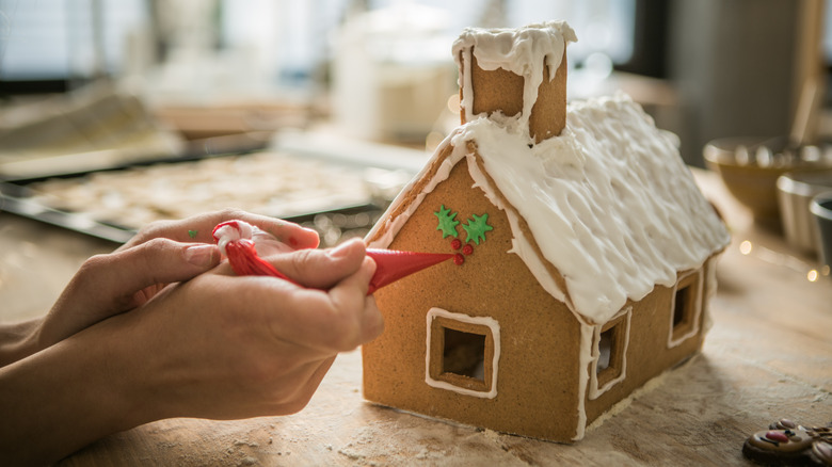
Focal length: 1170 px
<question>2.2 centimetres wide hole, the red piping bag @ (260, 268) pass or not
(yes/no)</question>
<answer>no</answer>
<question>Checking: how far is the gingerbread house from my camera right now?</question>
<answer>around 63.8 centimetres</answer>
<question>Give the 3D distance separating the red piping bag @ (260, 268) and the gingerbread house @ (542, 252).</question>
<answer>around 15.2 centimetres</answer>
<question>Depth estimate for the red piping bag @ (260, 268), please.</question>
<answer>around 60.8 centimetres</answer>
